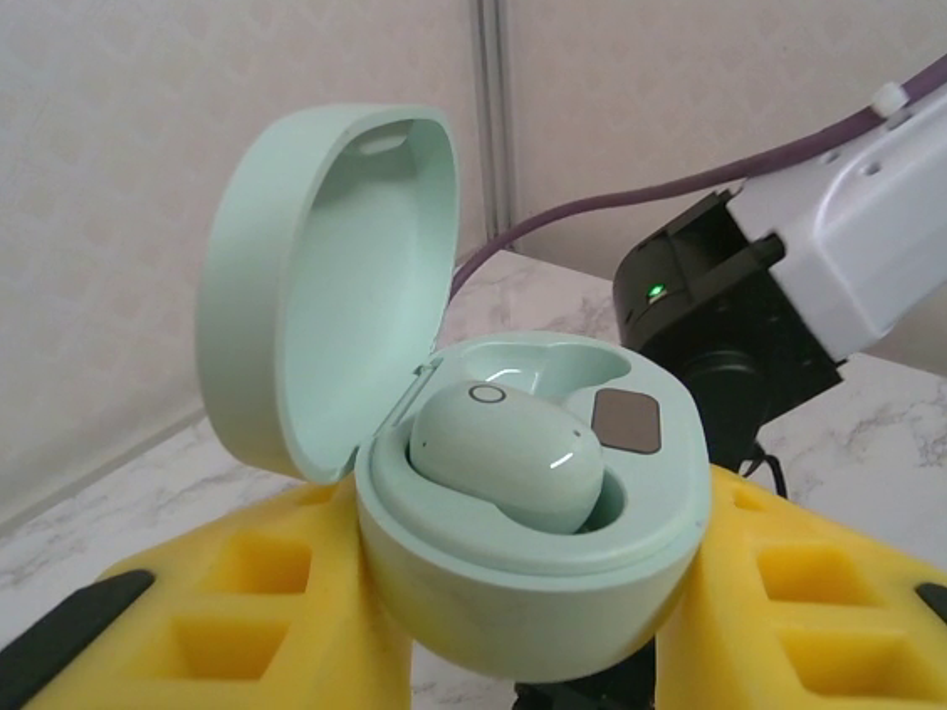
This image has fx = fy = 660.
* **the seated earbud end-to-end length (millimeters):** 21
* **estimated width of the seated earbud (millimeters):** 12
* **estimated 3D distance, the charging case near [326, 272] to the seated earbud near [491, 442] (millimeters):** 32
